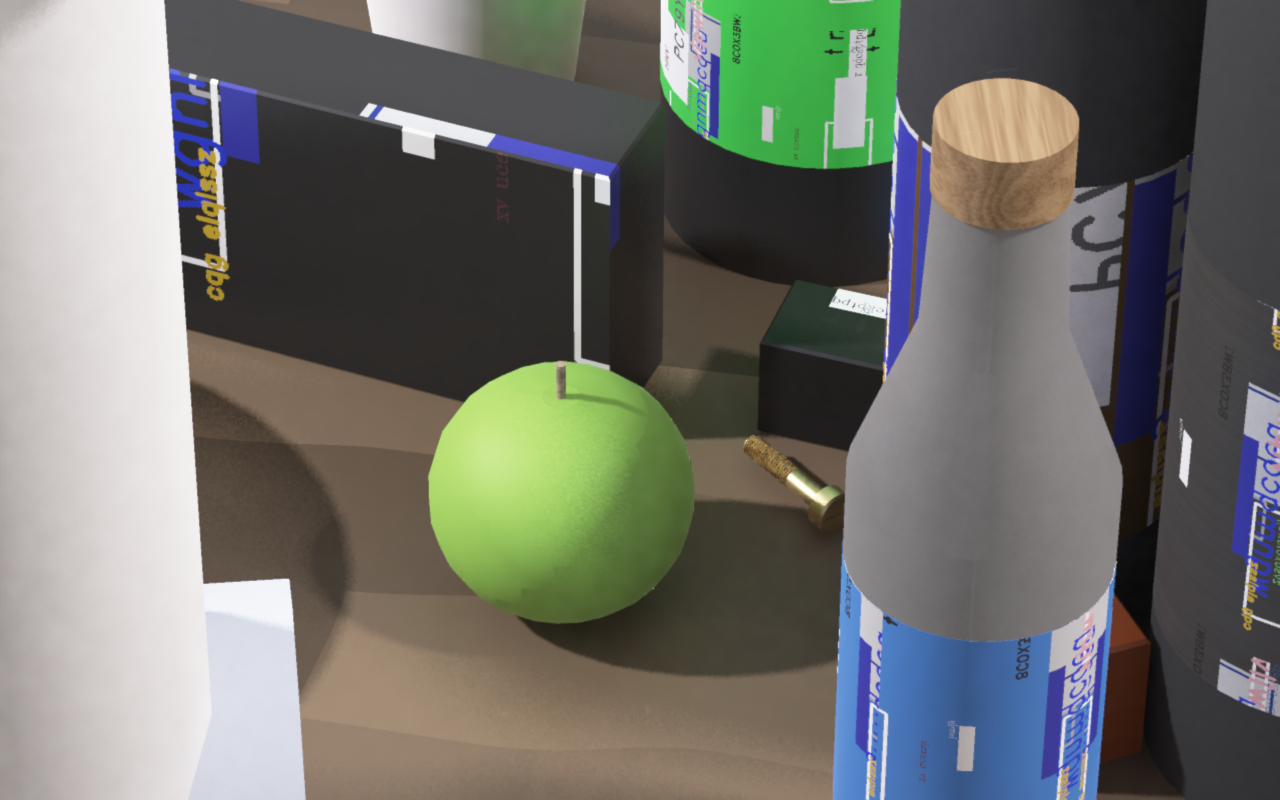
* **range to the bolt seen at <800, 485>:** 128 centimetres
* **farther target (the box seen at <410, 203>, the bottle seen at <982, 492>):** the box
* **lens-to-point at <805, 213> distance:** 135 centimetres
* **farther from viewpoint the point at <138, 234> vs the point at <1151, 606>:** the point at <1151, 606>
* **the point at <1242, 177> compared to the point at <512, 358>, nearer:** the point at <1242, 177>
* **the point at <418, 682> depth estimate:** 124 centimetres
* **measured depth of the point at <351, 0>:** 147 centimetres
